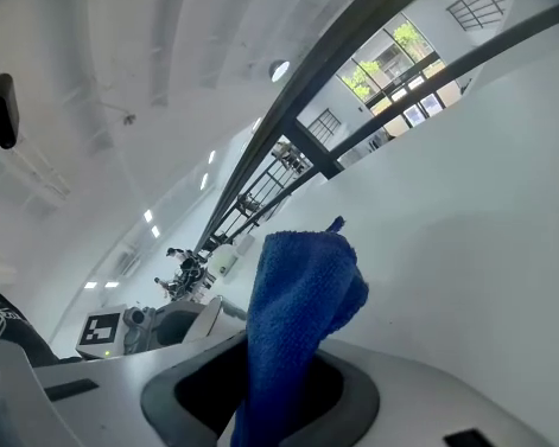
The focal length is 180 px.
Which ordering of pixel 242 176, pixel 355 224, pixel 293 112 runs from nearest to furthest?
1. pixel 355 224
2. pixel 293 112
3. pixel 242 176

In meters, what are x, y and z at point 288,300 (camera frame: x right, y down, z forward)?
(0.005, 0.035, 0.078)

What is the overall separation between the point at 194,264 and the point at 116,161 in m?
2.447

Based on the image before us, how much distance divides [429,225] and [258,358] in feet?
0.571

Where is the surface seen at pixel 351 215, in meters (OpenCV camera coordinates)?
(0.109, -0.014, 0.266)

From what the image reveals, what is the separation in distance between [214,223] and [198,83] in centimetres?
341.7

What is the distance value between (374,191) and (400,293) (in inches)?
7.09

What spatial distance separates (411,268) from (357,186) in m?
0.217

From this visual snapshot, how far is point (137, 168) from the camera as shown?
272.4 cm

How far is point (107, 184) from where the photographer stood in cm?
234.6

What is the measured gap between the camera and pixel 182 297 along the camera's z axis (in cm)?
166.4

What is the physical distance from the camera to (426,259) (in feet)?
0.398

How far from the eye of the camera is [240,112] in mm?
4005

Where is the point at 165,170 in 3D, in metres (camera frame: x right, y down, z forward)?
(-2.255, -1.131, 3.198)

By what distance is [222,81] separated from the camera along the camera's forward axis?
334.1 cm

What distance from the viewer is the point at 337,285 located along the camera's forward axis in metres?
0.080

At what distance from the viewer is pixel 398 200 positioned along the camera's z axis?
20.1 centimetres

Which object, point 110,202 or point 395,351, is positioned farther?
point 110,202

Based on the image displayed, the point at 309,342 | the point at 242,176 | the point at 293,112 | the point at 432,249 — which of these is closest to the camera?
the point at 309,342

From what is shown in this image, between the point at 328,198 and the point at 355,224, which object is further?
the point at 328,198

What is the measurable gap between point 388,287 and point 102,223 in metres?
4.033

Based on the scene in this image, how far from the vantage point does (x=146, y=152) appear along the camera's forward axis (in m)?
2.767
